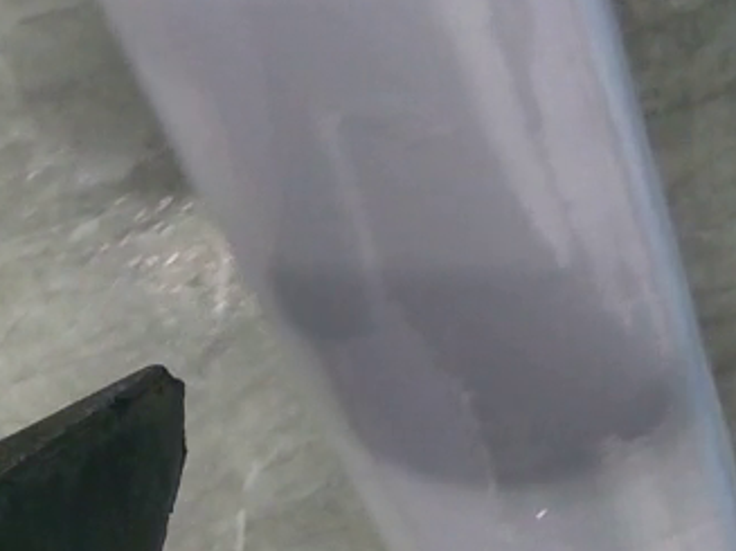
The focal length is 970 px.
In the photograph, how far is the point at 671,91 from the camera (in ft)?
0.59

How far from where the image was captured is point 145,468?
13.8 centimetres

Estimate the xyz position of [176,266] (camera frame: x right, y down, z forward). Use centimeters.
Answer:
(-3.6, -0.2, 19.4)

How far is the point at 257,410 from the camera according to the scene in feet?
0.69

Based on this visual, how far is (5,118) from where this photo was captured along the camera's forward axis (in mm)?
180

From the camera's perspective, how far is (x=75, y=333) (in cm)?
20.0

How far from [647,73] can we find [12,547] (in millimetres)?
133

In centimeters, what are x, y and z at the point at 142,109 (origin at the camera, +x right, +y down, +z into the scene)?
(-3.9, -3.0, 18.0)

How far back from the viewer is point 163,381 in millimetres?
144

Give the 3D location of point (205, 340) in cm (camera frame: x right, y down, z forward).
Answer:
(-3.2, 1.3, 20.2)

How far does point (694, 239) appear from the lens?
195 millimetres

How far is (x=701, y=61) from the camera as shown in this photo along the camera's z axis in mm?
178

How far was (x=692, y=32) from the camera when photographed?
175mm

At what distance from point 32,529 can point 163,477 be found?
3.8 cm
